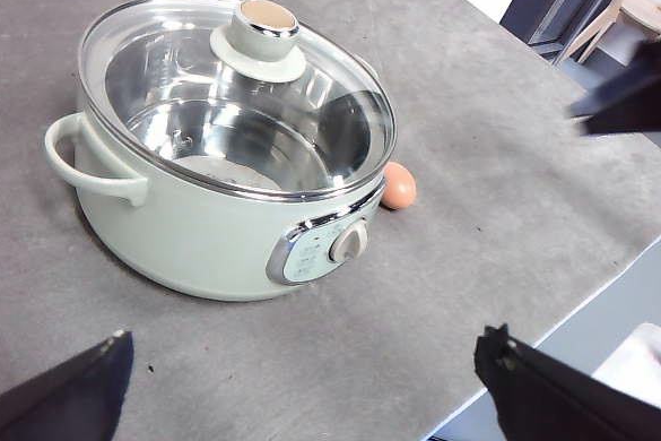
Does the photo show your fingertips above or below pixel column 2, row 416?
above

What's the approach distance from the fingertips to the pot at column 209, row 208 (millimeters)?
approximately 197 mm

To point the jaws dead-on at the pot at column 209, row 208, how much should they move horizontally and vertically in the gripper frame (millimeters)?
left 62 mm, down 22 mm

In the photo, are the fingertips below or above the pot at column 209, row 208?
below

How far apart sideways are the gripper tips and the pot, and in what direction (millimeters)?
left 62 mm

